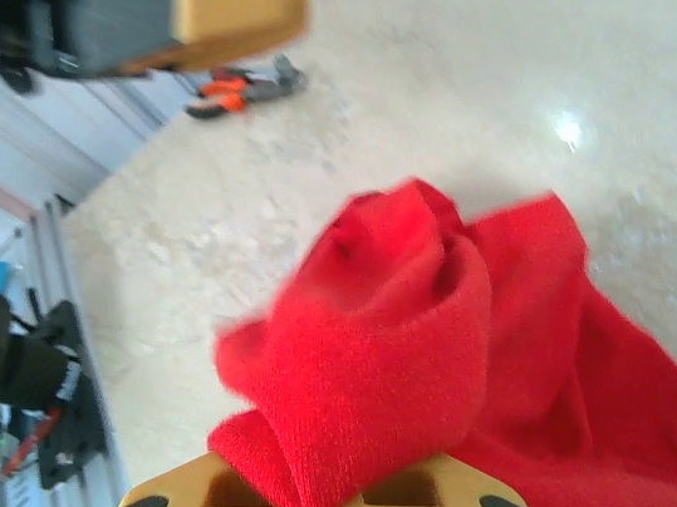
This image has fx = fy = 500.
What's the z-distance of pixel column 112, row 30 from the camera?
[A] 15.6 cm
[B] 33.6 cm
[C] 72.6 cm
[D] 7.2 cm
[A]
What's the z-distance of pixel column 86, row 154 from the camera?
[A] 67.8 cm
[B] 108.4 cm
[A]
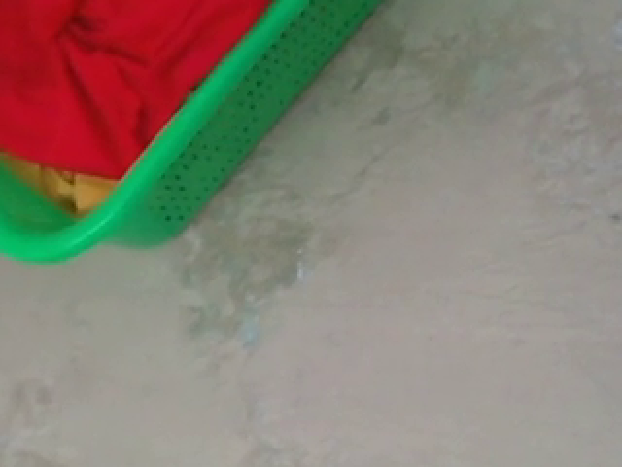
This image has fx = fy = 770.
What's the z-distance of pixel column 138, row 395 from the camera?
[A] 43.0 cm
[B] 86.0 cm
[A]
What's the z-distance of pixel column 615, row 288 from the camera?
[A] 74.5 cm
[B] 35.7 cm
[B]
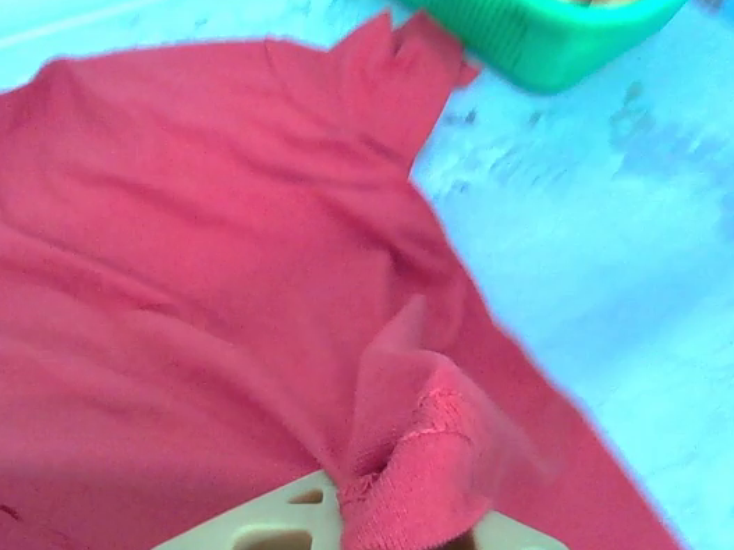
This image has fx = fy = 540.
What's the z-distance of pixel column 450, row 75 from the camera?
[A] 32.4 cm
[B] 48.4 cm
[B]
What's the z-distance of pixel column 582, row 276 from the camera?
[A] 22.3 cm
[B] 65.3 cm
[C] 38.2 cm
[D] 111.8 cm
[C]
